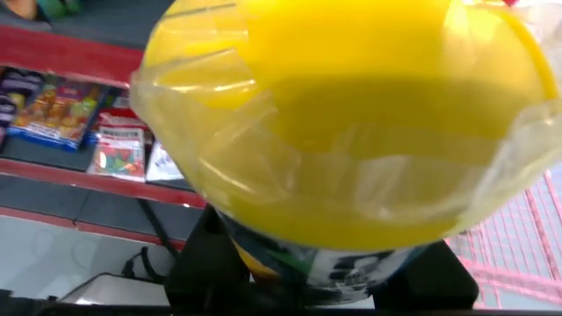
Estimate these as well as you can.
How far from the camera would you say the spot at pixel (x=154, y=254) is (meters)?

1.019 m.

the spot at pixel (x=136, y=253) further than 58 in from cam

No.

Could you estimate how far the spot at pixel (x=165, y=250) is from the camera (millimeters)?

1016 mm.

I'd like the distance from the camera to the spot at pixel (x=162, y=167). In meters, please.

0.650 m.

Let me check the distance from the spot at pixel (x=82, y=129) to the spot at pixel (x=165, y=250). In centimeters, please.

52.6 cm.

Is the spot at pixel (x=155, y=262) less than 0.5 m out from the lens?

No.

